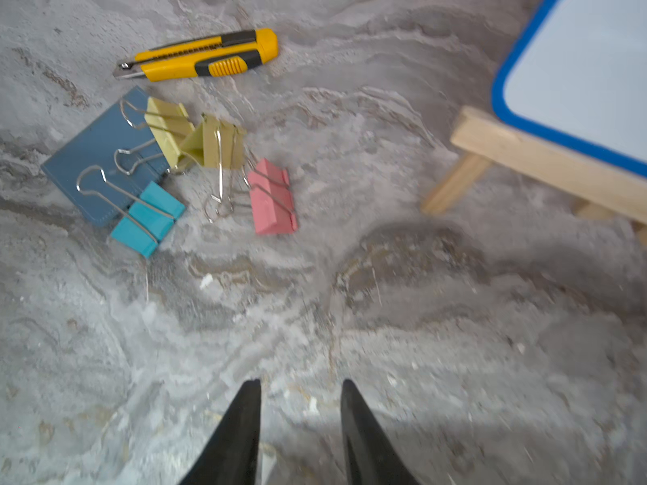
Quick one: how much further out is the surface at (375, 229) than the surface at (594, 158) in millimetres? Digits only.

77

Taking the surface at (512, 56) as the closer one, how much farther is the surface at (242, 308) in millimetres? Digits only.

68

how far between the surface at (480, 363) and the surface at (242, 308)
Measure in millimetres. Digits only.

181

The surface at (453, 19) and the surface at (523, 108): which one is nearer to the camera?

surface at (523, 108)

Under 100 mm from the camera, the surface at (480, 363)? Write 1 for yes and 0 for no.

0

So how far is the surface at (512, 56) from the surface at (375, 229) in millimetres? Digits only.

126

